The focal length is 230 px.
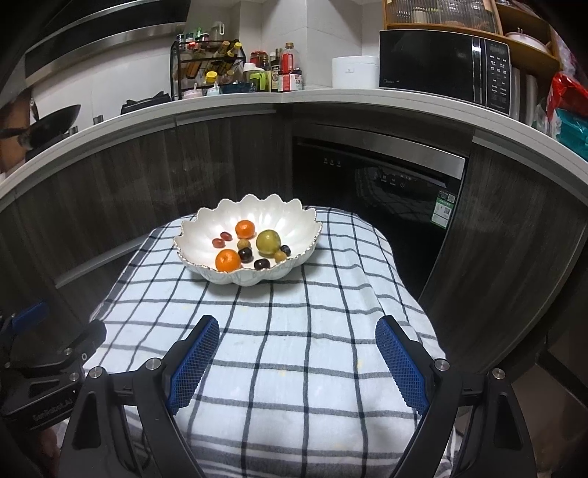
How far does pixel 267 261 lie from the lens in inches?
15.53

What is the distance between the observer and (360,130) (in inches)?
20.92

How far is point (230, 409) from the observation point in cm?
20.4

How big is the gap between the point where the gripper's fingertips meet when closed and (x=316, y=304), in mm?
220

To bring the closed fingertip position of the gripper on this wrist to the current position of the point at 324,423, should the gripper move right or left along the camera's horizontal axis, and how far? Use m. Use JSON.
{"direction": "right", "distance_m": 0.028}

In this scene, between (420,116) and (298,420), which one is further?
(420,116)

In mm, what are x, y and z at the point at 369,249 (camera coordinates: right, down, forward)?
(149, -7, 451)

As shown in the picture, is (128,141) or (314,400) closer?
(314,400)

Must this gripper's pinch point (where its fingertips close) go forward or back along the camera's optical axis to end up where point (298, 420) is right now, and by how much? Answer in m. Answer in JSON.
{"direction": "forward", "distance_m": 0.068}

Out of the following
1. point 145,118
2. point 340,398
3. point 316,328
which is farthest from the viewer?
point 145,118

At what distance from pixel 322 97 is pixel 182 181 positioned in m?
0.492

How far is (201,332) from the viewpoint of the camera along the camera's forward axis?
9.2 cm

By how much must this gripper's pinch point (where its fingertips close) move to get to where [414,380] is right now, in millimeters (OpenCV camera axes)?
(43, 11, -62)

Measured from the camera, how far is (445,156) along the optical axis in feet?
1.239

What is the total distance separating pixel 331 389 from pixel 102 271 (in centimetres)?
75.4

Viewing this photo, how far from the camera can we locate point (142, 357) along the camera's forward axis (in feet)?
0.798

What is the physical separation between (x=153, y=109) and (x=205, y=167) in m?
0.265

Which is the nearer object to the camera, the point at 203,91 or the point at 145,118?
the point at 145,118

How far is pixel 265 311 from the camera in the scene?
33.5 centimetres

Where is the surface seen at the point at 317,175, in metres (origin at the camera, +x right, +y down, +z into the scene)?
(0.070, -0.260, 0.733)

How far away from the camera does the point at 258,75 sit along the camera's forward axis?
0.739 meters

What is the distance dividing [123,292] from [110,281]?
0.370m

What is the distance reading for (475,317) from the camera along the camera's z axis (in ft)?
1.434

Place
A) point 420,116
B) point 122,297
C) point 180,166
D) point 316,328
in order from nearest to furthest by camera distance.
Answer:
point 316,328 → point 122,297 → point 420,116 → point 180,166

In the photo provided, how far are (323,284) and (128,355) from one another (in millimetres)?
338

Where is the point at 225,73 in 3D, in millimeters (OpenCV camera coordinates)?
(-325, -818, 757)
